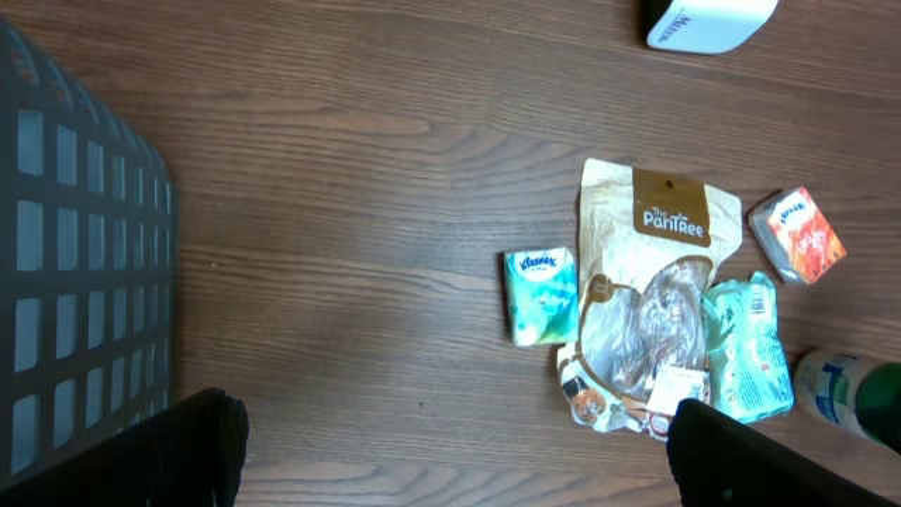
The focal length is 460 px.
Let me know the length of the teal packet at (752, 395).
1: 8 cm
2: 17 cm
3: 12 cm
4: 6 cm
3
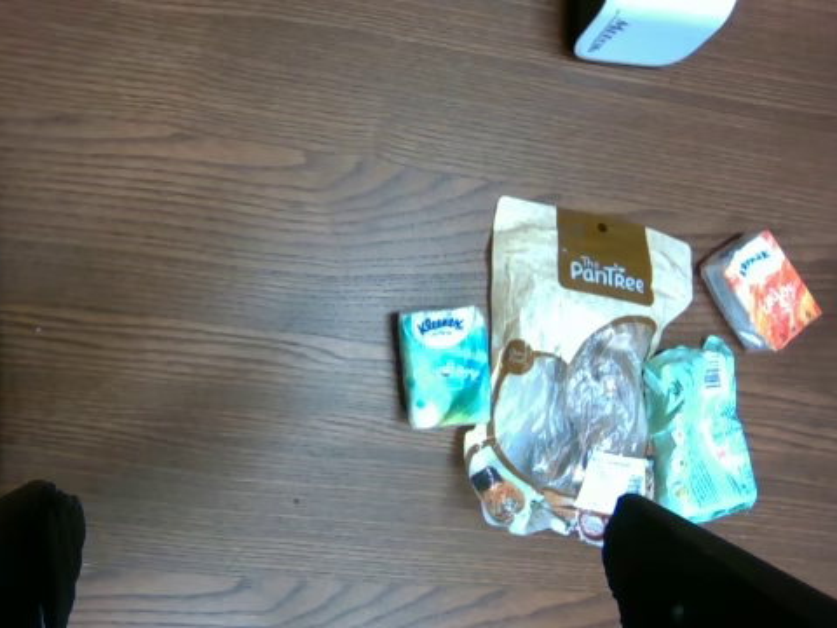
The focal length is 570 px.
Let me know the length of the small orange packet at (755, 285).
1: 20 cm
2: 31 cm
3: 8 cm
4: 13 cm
3
